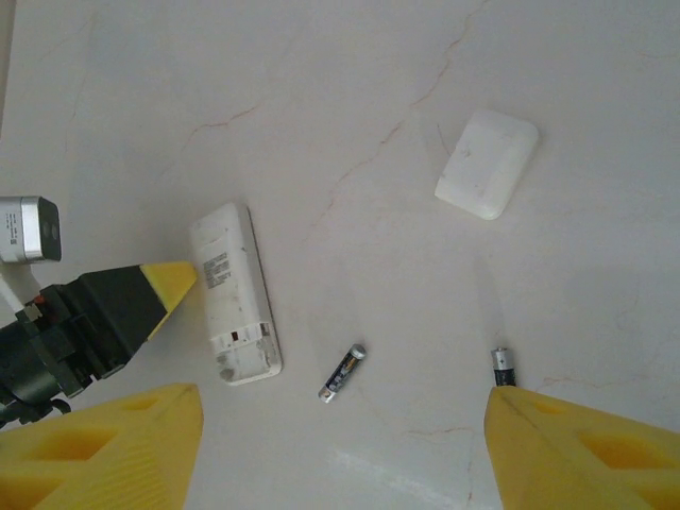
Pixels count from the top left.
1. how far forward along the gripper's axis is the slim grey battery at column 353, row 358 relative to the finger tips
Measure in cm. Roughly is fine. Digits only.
13
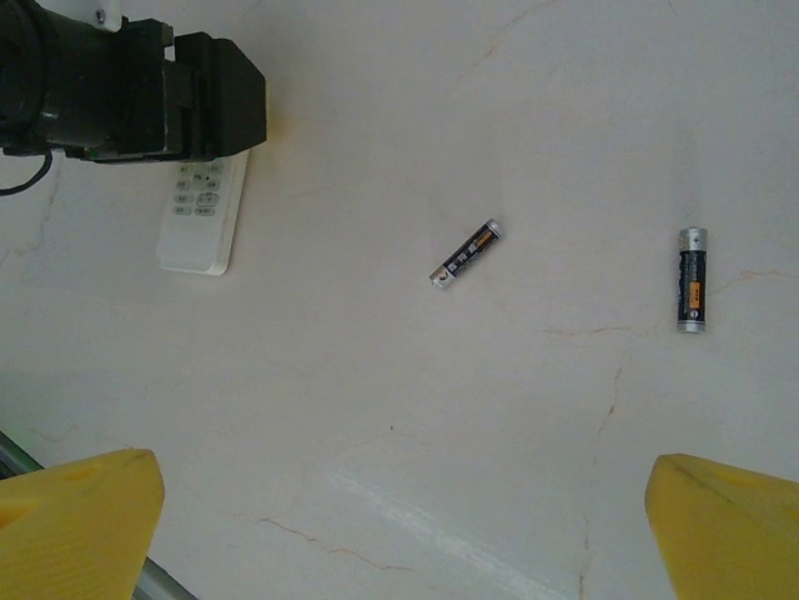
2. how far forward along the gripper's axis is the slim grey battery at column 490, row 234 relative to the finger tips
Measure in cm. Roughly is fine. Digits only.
16
